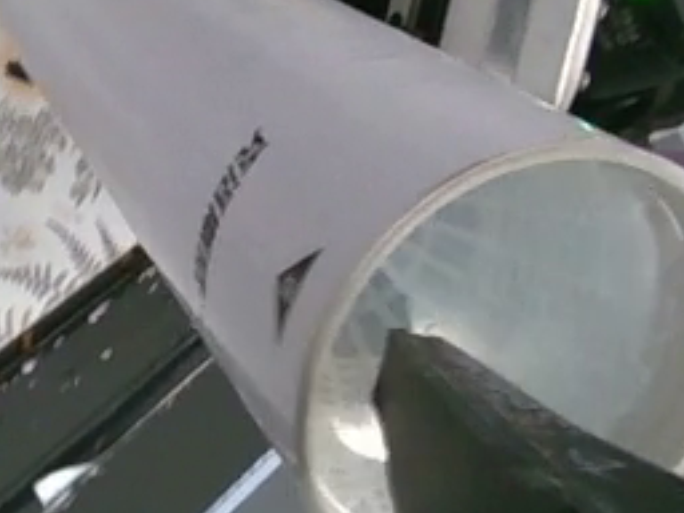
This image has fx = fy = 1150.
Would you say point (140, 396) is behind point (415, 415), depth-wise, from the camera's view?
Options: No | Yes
Yes
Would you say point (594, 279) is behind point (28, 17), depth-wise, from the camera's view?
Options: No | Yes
No
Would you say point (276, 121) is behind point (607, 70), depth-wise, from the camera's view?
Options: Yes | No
No
